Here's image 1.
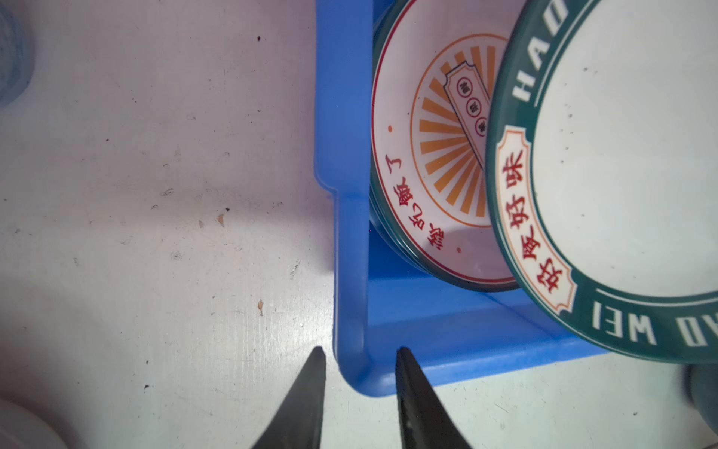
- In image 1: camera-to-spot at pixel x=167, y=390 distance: 17.0 cm
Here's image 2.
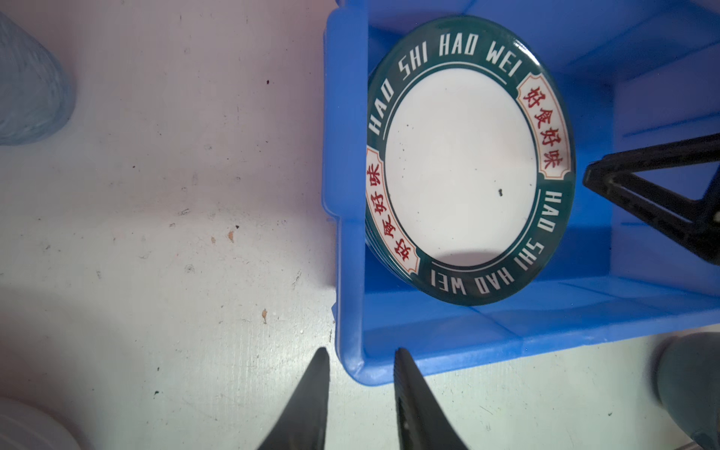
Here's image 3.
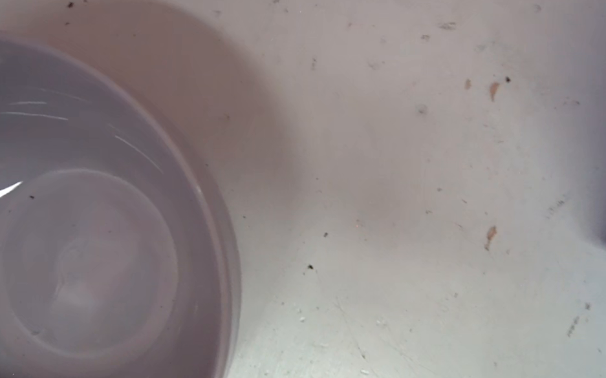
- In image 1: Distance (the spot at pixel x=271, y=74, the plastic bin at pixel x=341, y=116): 11.2 cm
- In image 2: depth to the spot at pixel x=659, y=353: 33.9 cm
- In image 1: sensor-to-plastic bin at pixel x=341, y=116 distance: 8.9 cm
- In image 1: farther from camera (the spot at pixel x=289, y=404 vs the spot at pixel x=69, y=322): the spot at pixel x=69, y=322
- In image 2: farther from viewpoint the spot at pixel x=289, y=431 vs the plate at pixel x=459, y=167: the plate at pixel x=459, y=167
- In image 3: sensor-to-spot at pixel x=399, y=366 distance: 19.6 cm
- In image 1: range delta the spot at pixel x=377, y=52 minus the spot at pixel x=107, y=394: -2.5 cm
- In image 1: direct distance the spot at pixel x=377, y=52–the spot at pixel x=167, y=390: 24.1 cm
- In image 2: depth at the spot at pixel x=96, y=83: 16.7 cm
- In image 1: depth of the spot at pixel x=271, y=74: 16.9 cm
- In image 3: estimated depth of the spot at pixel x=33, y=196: 20.5 cm
